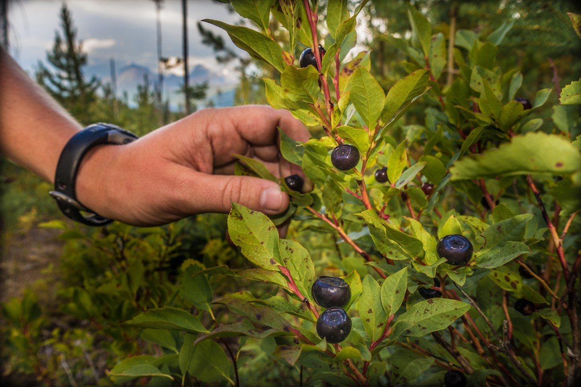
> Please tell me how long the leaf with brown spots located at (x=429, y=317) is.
It's about 3.6 centimeters long.
